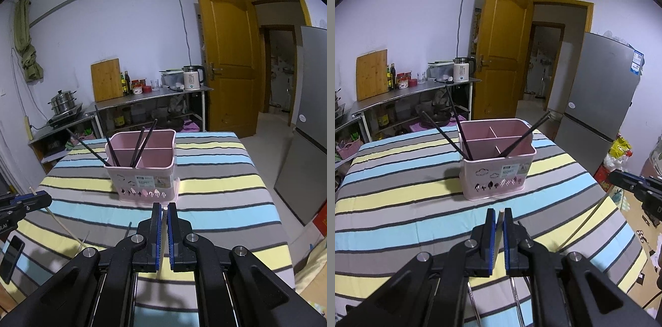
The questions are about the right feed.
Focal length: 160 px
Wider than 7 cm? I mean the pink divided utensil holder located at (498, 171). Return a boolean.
true
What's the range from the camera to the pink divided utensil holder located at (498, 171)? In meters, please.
Depth: 0.297 m.
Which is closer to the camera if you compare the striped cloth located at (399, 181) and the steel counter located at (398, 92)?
Closer: the striped cloth
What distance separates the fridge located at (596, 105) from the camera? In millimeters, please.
Maybe 917 mm.
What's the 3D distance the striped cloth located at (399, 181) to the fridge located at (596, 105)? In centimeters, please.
~126.1 cm
